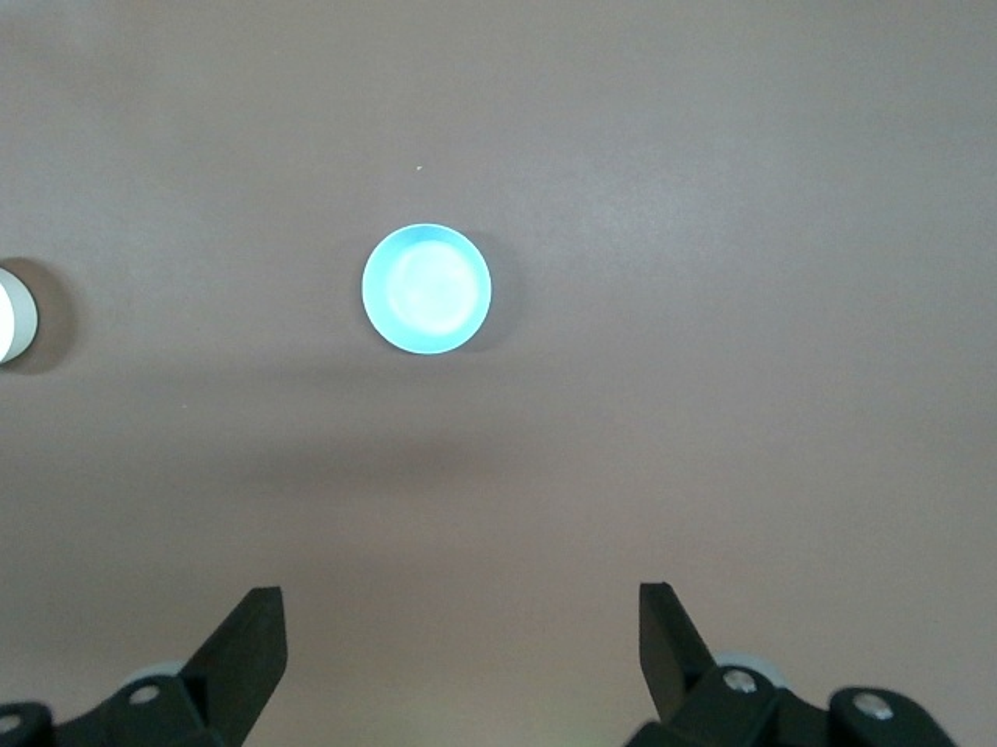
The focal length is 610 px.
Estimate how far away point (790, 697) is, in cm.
10.5
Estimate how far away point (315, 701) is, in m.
0.679
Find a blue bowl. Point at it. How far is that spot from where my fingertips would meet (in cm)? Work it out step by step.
Where the fingertips would meet: at (462, 595), depth ≈ 16.4 cm
Blue bowl: at (427, 280), depth ≈ 59.5 cm
Ahead = object depth - fingertip depth = 59.5 - 16.4 = 43.1 cm
Right of the fingertips ≈ -6.3 cm
Down from the fingertips ≈ -15.4 cm
Distance = √(ahead² + right² + down²) = √(43.1² + (-6.3)² + (-15.4)²) = 46.2 cm
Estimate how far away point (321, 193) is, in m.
0.592
